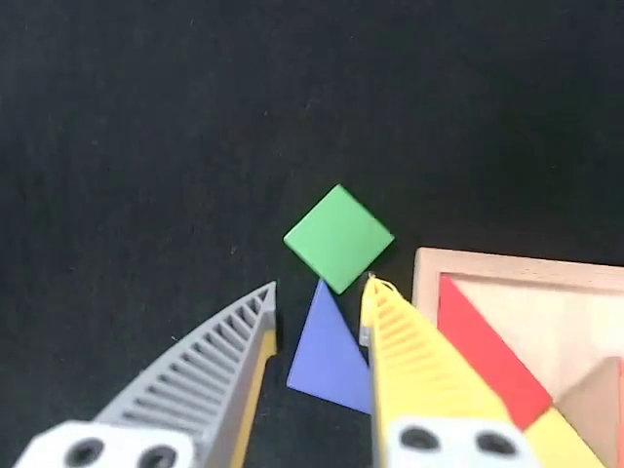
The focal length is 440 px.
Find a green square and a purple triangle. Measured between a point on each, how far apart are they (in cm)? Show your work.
Green square: pixel (338, 238), depth ≈ 18.9 cm
Purple triangle: pixel (330, 370), depth ≈ 18.2 cm
Offset in the image plane ≈ 5.4 cm
Depth offset = 18.9 - 18.2 = 0.7 cm
Total distance = √(offset in the image plane² + depth offset²) = √(5.4² + 0.7²) = 5.4 cm
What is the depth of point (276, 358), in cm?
19.0
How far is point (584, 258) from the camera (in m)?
0.193
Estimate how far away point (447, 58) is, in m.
0.207
